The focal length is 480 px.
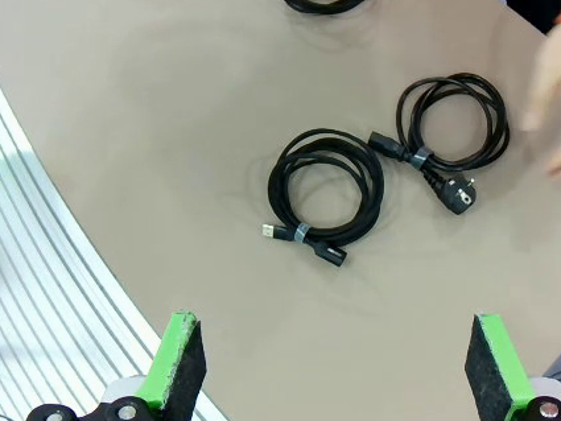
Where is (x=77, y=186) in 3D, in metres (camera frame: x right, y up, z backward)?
(-0.263, 0.029, -0.587)

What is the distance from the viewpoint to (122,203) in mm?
568

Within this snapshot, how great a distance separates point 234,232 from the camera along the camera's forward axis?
0.534 metres

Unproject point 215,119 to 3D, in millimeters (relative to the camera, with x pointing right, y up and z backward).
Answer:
(-79, 110, -576)

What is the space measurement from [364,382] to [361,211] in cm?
17.8

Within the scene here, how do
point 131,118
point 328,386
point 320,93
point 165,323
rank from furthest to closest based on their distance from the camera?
point 131,118
point 320,93
point 165,323
point 328,386

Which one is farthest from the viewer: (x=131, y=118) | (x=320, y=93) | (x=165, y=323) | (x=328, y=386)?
(x=131, y=118)

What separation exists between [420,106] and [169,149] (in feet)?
0.989

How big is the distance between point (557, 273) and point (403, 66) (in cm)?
30.3

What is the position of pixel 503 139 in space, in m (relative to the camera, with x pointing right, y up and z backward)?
(0.254, 0.081, -0.507)

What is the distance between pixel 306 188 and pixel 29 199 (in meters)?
0.524

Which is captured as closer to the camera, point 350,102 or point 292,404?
point 292,404

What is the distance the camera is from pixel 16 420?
0.670m

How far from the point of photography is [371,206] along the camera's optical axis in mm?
489

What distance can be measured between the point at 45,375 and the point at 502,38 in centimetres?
82.9

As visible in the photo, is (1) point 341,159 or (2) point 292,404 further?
(1) point 341,159

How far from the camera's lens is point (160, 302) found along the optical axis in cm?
52.8

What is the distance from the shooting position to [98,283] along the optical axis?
2.308ft

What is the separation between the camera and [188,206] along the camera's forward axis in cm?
55.2

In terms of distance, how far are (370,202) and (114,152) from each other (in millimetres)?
326

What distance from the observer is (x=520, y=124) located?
20.09 inches

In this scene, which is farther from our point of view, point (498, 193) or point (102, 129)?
point (102, 129)

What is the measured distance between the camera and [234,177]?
0.551m
